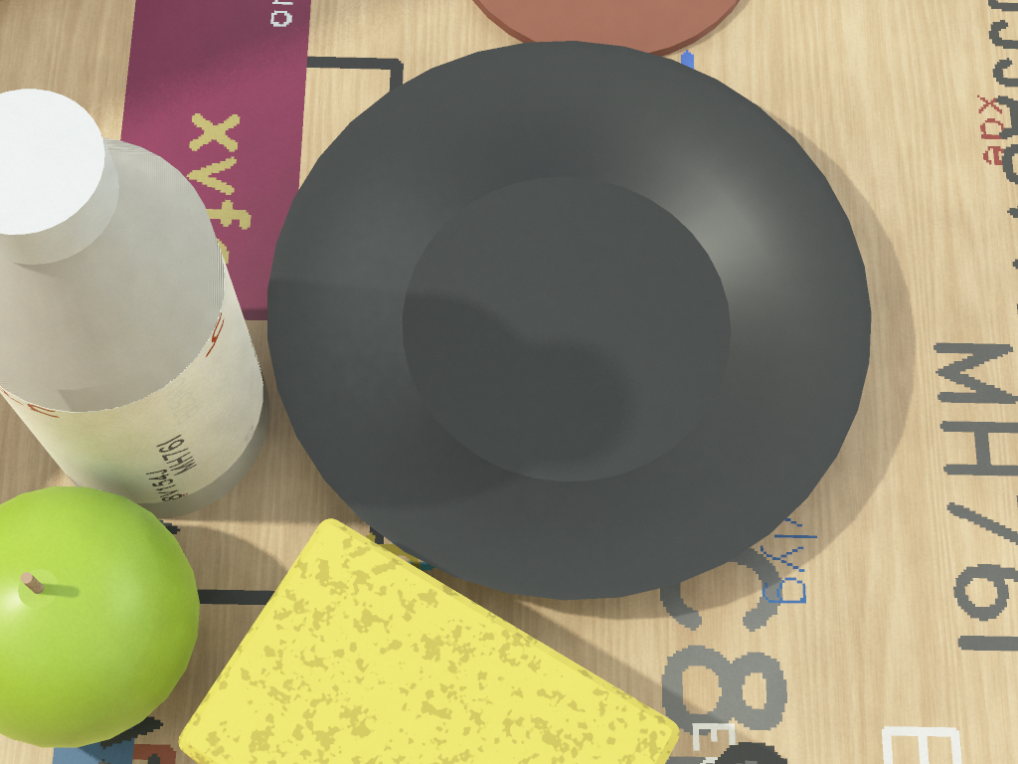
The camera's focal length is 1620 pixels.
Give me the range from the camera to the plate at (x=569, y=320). 17.2 in.
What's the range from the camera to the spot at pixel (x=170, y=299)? 12.9 in.
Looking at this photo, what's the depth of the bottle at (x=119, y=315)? 12.6 in.
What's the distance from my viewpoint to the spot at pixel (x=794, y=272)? 17.1 in.
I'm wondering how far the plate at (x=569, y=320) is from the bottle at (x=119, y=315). 5.9 in.
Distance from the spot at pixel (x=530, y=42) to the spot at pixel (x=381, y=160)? 2.5 in.
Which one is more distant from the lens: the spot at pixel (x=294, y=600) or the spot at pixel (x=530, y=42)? The spot at pixel (x=530, y=42).
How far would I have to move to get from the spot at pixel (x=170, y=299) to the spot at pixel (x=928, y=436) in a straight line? 8.3 in.
